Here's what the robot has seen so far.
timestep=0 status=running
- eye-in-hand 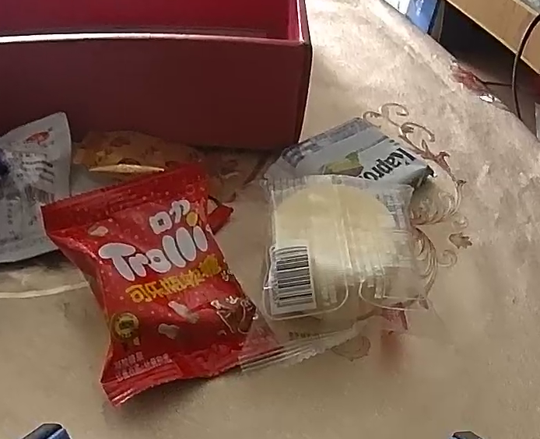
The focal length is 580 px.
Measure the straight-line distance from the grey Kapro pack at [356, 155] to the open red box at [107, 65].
5.5 in
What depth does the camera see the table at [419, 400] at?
8.8 in
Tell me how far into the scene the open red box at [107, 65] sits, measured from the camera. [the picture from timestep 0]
11.2 in
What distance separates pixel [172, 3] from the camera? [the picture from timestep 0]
16.9 in
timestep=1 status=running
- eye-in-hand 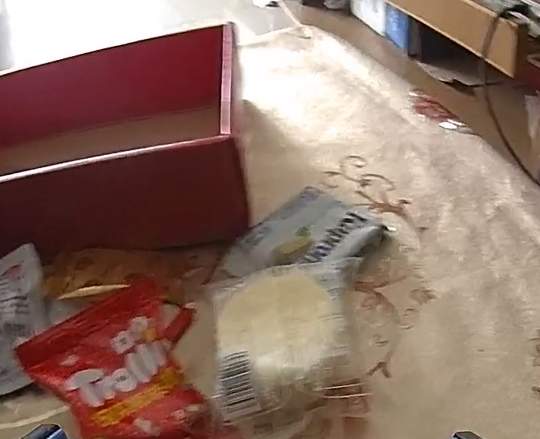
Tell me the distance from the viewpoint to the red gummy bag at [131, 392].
9.7 in
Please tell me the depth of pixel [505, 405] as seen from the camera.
9.4 in
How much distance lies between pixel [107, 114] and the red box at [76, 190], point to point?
6.8 in
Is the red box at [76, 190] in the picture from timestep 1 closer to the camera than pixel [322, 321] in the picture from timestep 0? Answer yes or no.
No
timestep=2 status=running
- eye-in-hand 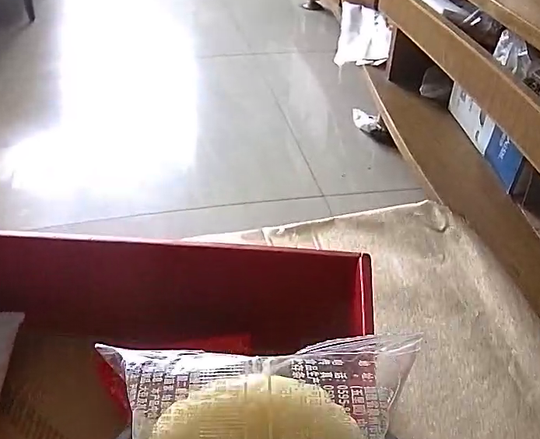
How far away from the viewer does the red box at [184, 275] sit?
11.2 in
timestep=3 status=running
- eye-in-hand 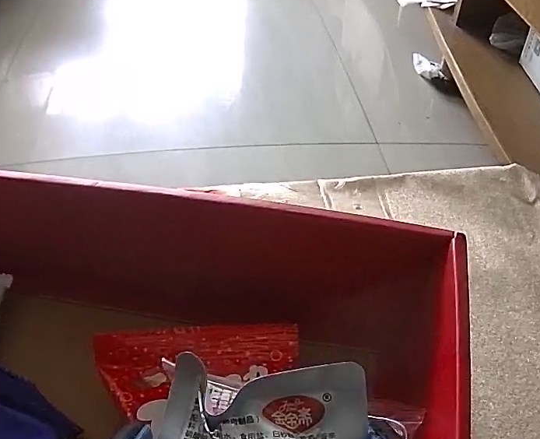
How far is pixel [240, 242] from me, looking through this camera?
8.5 in
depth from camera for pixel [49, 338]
9.2 in
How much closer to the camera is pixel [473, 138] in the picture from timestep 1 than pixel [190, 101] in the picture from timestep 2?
28.6 in
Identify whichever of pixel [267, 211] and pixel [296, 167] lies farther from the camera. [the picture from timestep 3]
Pixel [296, 167]
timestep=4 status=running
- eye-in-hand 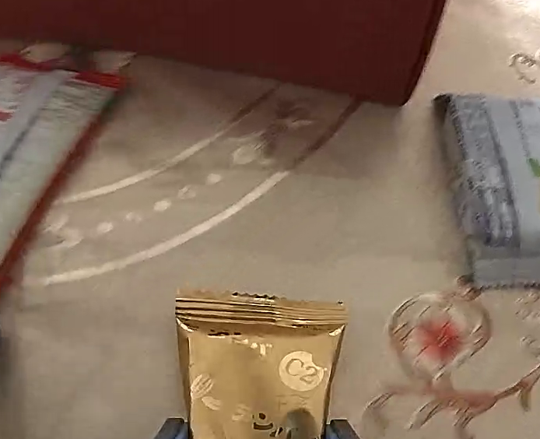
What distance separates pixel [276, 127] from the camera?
8.4 in
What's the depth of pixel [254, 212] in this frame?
7.6 in
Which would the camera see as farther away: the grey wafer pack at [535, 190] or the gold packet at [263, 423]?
The grey wafer pack
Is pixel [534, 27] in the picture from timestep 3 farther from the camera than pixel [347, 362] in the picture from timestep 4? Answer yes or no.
Yes
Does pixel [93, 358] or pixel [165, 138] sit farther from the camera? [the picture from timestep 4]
Pixel [165, 138]
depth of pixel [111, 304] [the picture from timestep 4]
6.9 in
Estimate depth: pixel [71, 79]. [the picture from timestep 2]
47.4 in
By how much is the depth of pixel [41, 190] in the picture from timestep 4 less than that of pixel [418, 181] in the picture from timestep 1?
6.7 in
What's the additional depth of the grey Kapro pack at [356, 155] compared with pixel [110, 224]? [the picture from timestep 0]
2.5 in
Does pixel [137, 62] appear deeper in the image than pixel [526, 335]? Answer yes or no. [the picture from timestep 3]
Yes
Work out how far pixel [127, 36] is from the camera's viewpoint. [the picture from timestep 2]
55.3 in
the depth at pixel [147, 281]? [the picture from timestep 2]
11.3 in
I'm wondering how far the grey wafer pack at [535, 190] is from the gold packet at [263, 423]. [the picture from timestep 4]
4.7 in
